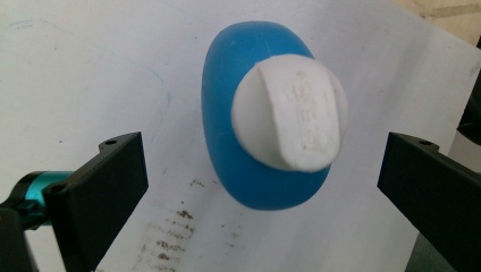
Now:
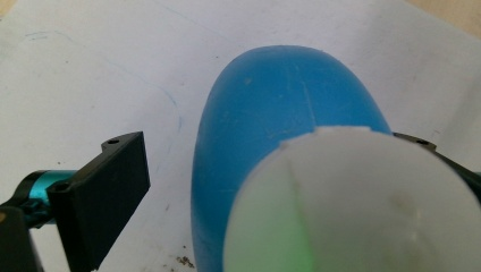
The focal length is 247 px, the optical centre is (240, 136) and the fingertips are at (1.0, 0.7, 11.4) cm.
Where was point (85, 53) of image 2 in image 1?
[72, 39]
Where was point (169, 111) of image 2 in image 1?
[157, 88]
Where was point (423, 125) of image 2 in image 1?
[371, 86]
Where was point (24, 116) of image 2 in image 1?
[20, 101]
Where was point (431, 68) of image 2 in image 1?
[376, 39]
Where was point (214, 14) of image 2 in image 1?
out of view
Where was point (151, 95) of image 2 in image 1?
[139, 75]
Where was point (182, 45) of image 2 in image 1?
[163, 28]
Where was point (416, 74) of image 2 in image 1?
[364, 44]
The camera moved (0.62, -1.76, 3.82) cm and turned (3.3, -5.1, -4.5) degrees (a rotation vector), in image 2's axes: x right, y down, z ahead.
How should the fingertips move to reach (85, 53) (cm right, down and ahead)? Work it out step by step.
Match in image 1: (72, 39)
Lens distortion: small
Without the rotation = (72, 39) rotated by (-3.3, 5.1, 4.5) degrees = (112, 49)
Shift in x = 112 - 85 = 27 px
Pixels from centre = 112 - 240 = -128 px
Depth = (focal length · move right - pixels from centre · move ahead) / shift = (247 · 0.62 - (-128) · 3.82) / 27 = (153.14 - (-488.96)) / 27 = 642.1 / 27 = 23.8 cm
Right of the camera ≈ -15.1 cm
Down from the camera ≈ -8.0 cm
Offset = (right, down, depth) - fingertips = (-15.1, -8.0, 23.8) - (1.0, 0.7, 11.4) = (-16.1, -8.7, 12.4) cm
Between the fingers? no
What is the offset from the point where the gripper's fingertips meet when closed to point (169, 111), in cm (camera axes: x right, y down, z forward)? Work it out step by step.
Match in image 1: (157, 88)
Lens distortion: small
Without the rotation = (157, 88) rotated by (-3.3, 5.1, 4.5) degrees = (185, 98)
Shift in x = 185 - 169 = 16 px
Pixels from centre = 185 - 240 = -55 px
Depth = (focal length · move right - pixels from centre · move ahead) / shift = (247 · 0.62 - (-55) · 3.82) / 16 = (153.14 - (-210.1)) / 16 = 363.24 / 16 = 22.7 cm
Right of the camera = (x - centre x) · depth / focal length = (169 - 240) · 22.7 / 247 = -6.5 cm
Down from the camera = (y - centre y) · depth / focal length = (111 - 136) · 22.7 / 247 = -2.3 cm
Offset = (right, down, depth) - fingertips = (-6.5, -2.3, 22.7) - (1.0, 0.7, 11.4) = (-7.5, -3.0, 11.3) cm
Between the fingers? no
